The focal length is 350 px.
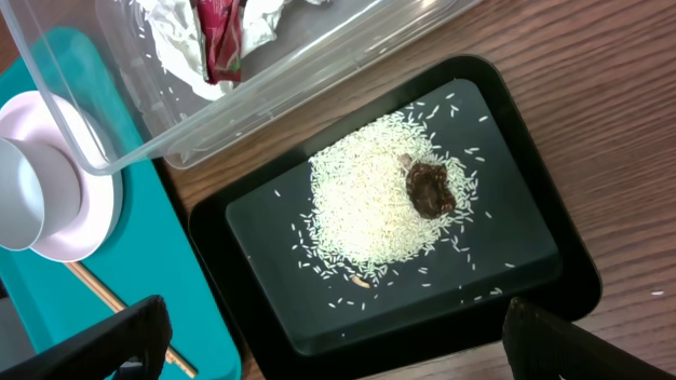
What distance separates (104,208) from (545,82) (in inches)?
16.81

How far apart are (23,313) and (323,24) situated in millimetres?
521

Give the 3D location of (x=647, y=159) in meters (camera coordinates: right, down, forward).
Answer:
(0.203, -0.020, 0.230)

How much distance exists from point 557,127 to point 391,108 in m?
0.116

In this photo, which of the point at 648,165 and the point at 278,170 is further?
the point at 278,170

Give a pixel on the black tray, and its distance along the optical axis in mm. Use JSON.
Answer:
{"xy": [264, 320], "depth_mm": 334}

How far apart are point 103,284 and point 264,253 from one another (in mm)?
222

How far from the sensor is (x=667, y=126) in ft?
0.733

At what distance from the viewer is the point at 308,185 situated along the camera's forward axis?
11.95 inches

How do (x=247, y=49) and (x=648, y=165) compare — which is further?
(x=247, y=49)

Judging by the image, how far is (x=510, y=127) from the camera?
246mm

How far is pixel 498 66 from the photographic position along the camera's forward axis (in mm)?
246

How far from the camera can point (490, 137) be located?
254 mm

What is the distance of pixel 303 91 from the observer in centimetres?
28.3

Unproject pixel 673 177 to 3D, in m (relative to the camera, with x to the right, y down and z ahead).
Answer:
(0.218, -0.008, 0.227)

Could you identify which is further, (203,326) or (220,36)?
(203,326)

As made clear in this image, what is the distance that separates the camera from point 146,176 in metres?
0.357

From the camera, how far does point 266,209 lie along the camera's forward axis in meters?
0.321
